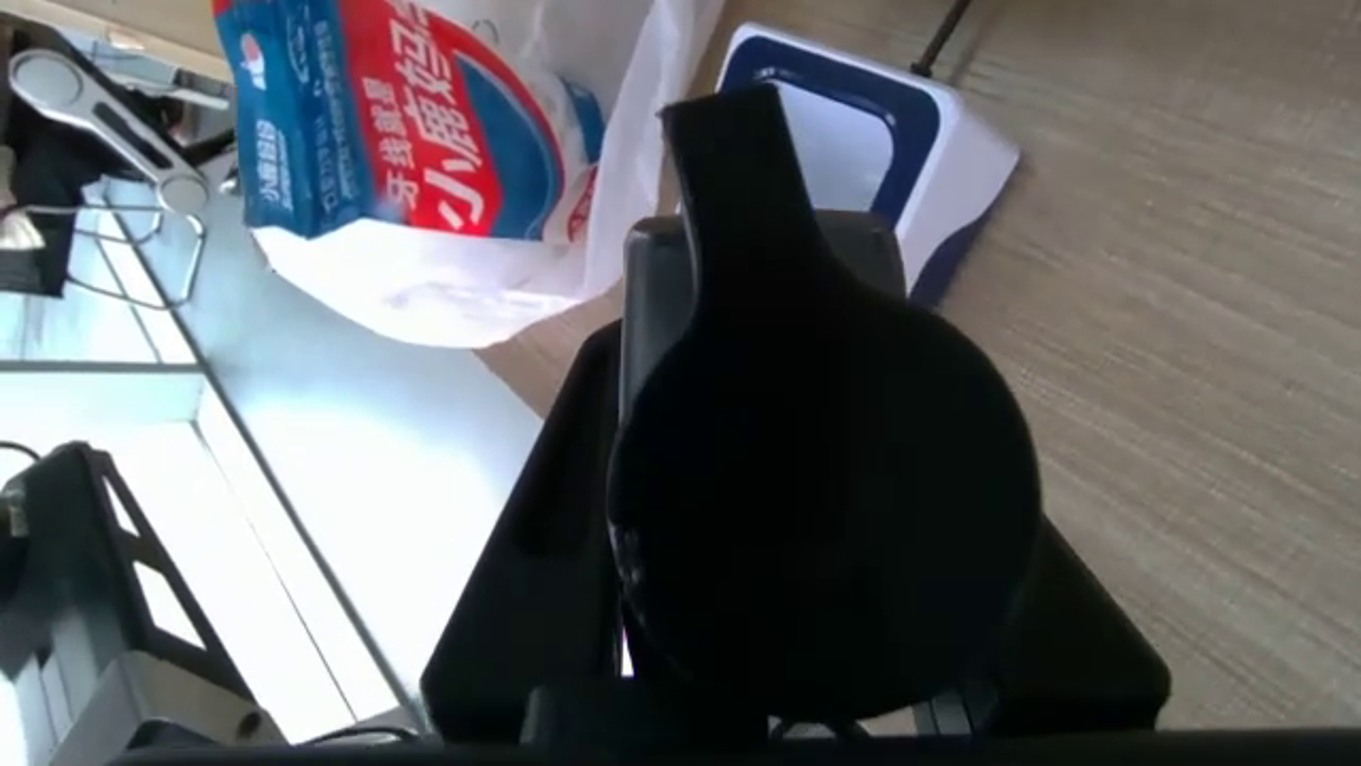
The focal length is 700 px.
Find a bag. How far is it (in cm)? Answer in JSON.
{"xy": [456, 254], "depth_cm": 34.1}
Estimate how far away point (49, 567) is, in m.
0.435
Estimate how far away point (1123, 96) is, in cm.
23.0
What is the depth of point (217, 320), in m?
2.632
